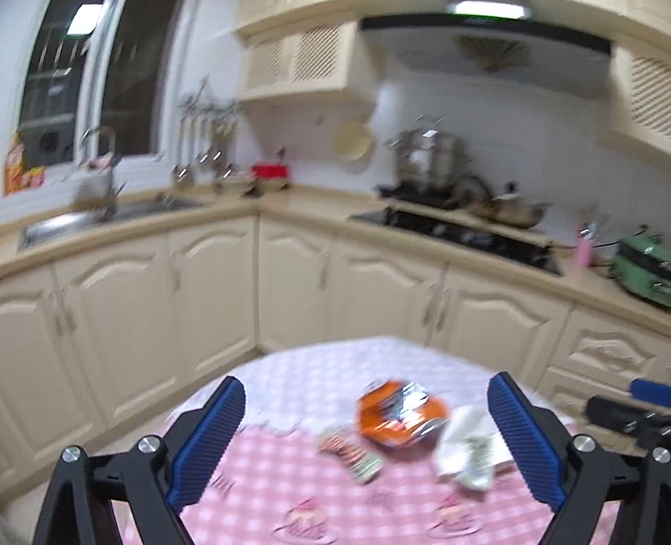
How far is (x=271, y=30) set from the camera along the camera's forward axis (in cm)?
135.3

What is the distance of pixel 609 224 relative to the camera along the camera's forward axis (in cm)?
94.9

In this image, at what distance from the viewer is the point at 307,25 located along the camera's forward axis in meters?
1.224

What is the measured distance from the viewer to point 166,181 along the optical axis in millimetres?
1444

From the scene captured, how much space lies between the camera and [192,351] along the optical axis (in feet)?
3.876

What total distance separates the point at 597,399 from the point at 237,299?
53.21 inches

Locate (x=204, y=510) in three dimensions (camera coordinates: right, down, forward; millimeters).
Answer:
(-132, 220, 215)

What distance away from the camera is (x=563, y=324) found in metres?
0.717

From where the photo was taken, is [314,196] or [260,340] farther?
[314,196]

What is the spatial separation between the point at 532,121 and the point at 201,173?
168.9 centimetres

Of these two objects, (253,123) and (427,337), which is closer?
(427,337)

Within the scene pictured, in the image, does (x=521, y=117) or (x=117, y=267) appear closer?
(x=117, y=267)

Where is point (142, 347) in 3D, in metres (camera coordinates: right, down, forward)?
(-0.712, 0.256, 0.968)

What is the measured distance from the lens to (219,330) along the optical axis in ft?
4.218

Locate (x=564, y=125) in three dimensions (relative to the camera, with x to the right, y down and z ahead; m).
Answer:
(0.954, -0.657, 0.972)

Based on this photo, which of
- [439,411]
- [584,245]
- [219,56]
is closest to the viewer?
[439,411]

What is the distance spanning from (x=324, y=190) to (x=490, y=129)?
0.955 metres

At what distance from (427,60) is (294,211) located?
2.994 ft

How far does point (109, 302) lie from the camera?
2.716ft

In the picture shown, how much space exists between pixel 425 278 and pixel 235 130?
1.447 m

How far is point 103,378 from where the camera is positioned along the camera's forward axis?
837 mm

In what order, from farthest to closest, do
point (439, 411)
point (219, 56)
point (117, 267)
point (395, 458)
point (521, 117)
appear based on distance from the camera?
point (219, 56)
point (521, 117)
point (117, 267)
point (439, 411)
point (395, 458)

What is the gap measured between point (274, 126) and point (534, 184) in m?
1.556
